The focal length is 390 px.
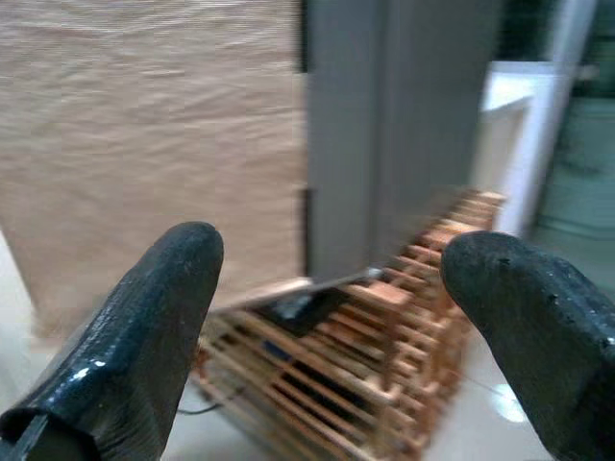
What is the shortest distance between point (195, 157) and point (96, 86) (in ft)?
0.297

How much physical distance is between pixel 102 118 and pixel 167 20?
91 millimetres

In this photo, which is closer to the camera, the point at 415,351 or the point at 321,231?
the point at 321,231

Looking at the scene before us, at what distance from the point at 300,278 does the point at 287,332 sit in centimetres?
29.6

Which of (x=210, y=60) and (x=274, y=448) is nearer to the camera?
(x=210, y=60)

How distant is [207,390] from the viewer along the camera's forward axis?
1001 mm

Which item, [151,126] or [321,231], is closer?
[151,126]

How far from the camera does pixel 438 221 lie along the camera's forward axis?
694 mm

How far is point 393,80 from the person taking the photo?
39.2 centimetres

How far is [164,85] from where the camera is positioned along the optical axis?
0.311 meters

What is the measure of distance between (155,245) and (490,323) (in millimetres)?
76

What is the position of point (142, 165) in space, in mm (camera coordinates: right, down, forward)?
(-140, -50, 327)

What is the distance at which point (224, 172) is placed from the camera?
1.165ft

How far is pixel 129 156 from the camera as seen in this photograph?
32.1 centimetres

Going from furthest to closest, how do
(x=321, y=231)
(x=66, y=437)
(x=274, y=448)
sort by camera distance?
1. (x=274, y=448)
2. (x=321, y=231)
3. (x=66, y=437)

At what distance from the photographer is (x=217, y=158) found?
0.348m

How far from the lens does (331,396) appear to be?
76.6 centimetres

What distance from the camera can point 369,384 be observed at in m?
0.612

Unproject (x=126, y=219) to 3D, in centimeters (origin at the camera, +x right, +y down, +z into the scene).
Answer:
(-16.0, -0.5, 34.0)

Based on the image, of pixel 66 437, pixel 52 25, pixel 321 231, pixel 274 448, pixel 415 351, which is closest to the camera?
pixel 66 437

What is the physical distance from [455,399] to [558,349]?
1106mm

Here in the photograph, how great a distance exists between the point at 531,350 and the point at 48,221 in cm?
36.6

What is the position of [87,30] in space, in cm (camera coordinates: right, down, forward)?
(-16.1, -14.3, 28.3)
